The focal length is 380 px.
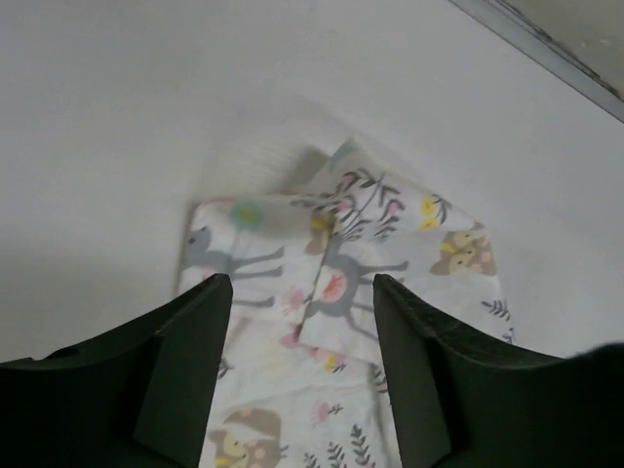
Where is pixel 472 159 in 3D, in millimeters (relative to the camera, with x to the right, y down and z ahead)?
(146, -74, 352)

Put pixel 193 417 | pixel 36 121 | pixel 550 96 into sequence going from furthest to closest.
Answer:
pixel 550 96 → pixel 36 121 → pixel 193 417

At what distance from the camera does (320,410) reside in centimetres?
31.2

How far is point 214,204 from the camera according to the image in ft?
0.898

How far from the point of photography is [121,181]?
25.2 cm

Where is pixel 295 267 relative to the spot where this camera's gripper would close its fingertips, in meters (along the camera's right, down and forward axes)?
(-0.009, 0.006, 0.148)

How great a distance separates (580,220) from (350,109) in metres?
0.291

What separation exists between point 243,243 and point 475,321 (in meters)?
0.213

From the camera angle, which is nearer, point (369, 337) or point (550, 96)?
point (369, 337)

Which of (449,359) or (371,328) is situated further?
(371,328)

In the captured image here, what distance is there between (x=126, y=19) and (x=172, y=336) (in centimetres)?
24.8

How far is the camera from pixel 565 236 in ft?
1.315

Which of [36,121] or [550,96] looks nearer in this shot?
[36,121]

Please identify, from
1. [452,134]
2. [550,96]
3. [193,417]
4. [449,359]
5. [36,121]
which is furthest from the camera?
[550,96]

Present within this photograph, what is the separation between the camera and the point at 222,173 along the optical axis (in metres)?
0.274

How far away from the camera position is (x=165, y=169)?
0.261 m

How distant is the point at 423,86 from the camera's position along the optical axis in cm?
33.0

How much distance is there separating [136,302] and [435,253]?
9.49 inches

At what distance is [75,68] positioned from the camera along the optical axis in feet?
0.784

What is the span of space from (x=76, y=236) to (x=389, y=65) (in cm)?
27.0

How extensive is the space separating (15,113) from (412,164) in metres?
0.286

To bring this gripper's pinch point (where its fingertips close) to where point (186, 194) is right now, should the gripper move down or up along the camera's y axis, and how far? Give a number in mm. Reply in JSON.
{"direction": "up", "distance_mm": 48}

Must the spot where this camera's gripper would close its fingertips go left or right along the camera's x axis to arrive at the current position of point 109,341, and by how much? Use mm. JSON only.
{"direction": "left", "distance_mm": 39}

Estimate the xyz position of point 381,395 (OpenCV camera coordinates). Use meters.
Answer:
(0.058, 0.136, 0.331)

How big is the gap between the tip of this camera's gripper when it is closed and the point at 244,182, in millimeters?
150

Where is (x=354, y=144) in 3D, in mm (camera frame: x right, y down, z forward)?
(29, -68, 274)

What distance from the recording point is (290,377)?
0.990ft
